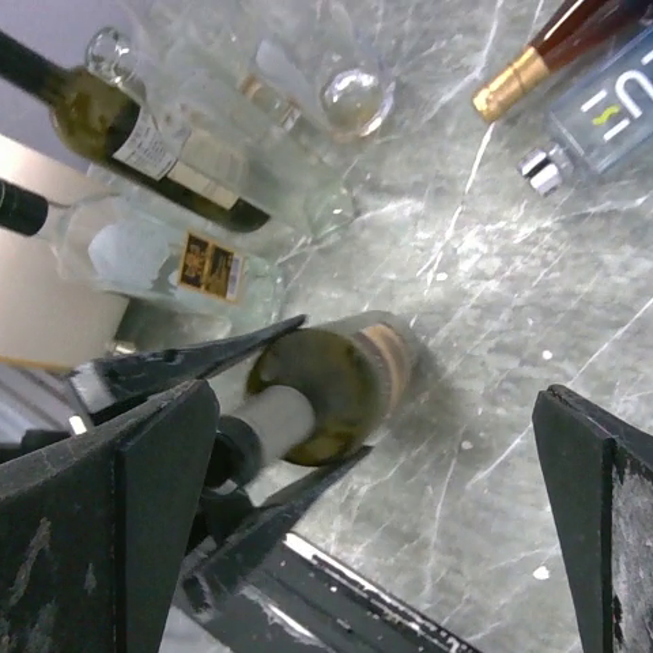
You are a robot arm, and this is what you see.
After mirroring the image horizontally, which of the two has the smaller x coordinate, the wine bottle at [104, 125] or the gold cap at [528, 71]?
The gold cap
Taking error as where the robot ended minus where it should be, in image x increasing rightward: if it should be at the gold cap at [528, 71] but ended at the wine bottle at [104, 125], is the error positive or negative?
Negative
